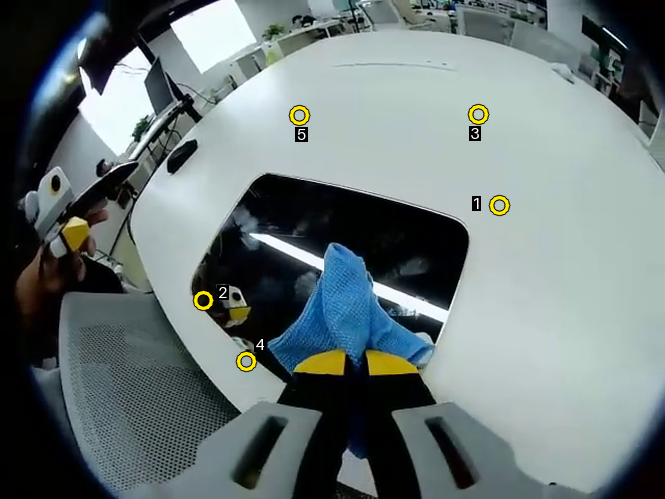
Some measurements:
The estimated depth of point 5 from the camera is 11.3 inches.
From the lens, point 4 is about 5.7 inches away.
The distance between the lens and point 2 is 7.1 inches.
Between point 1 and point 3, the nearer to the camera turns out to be point 1.
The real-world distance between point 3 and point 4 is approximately 14.4 inches.
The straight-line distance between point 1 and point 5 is 11.7 inches.
